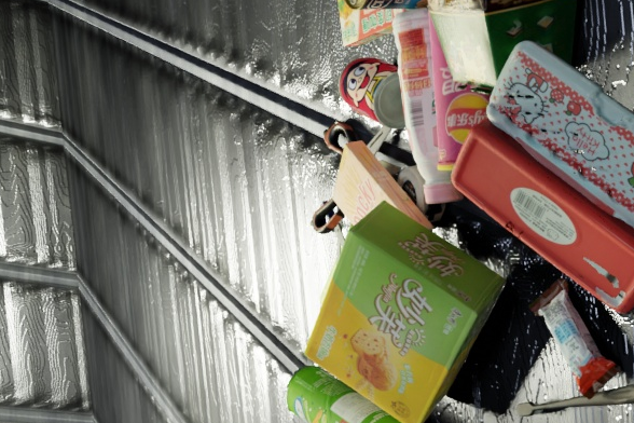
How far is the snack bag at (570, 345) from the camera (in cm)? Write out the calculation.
Edges: (544, 291), (602, 387)
Real size ≈ 10.1 cm
Apparent size = √((602 - 544)² + (387 - 291)²) = 112 px
Focal length ≈ 990 px
Distance from the camera = focal length × real size / apparent size = 990 × 10.1 / 112 = 89.3 cm
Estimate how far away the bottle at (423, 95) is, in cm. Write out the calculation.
Edges: (405, 9), (440, 203)
Real size ≈ 20.3 cm
Apparent size = √((440 - 405)² + (203 - 9)²) = 197 px
Distance from the camera = focal length × real size / apparent size = 990 × 20.3 / 197 = 102.0 cm
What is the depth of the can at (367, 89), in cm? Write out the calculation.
Edges: (380, 59), (380, 123)
Real size ≈ 7.2 cm
Apparent size = 123 - 59 = 64 px
Distance from the camera = focal length × real size / apparent size = 990 × 7.2 / 64 = 111.4 cm
